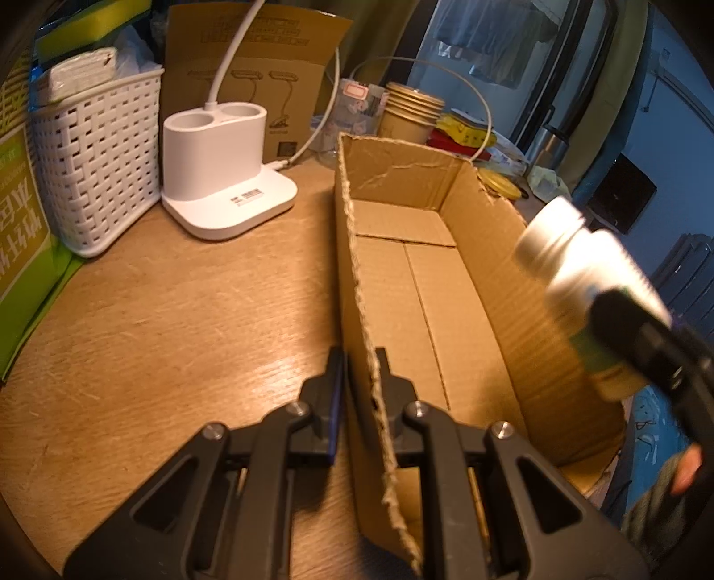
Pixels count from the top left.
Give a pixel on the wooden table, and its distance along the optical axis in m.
<178, 321>, 0.129 m
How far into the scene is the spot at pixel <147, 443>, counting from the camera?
Seen from the camera, the spot at pixel <147, 443> lies at a depth of 0.083 m.
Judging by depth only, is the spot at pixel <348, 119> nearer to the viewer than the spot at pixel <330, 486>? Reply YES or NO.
NO.
